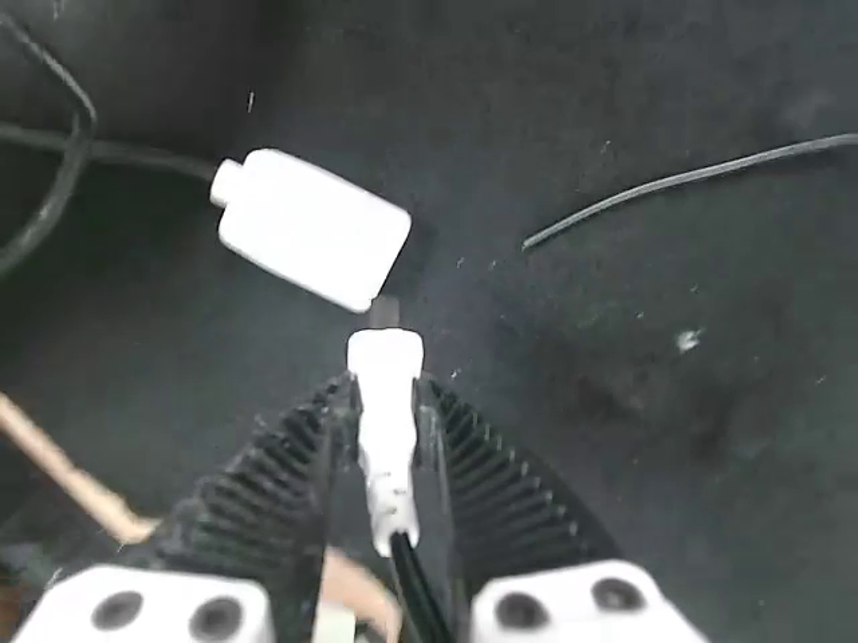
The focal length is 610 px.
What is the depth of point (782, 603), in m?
0.237
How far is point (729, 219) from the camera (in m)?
0.194
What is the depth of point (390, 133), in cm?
18.4
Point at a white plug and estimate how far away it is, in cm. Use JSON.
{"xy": [309, 227], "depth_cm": 17.3}
